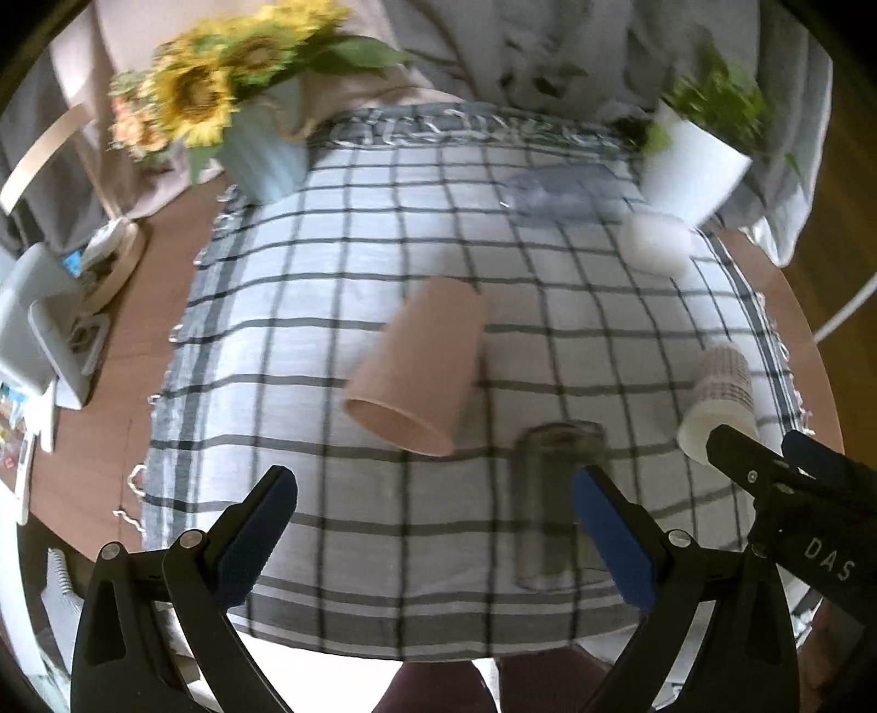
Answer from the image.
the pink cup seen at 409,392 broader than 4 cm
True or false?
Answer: True.
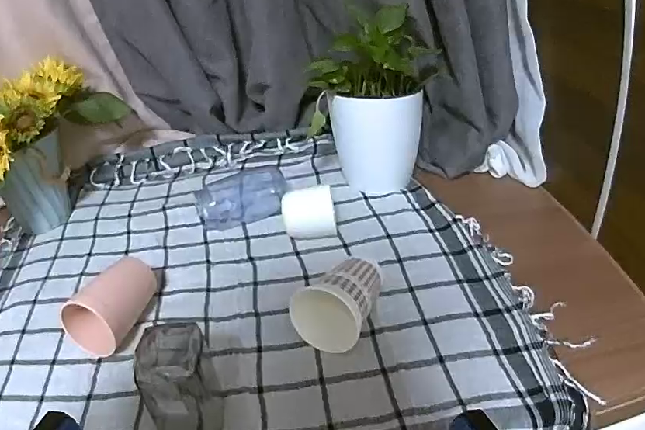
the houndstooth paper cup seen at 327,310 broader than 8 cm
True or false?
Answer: False.
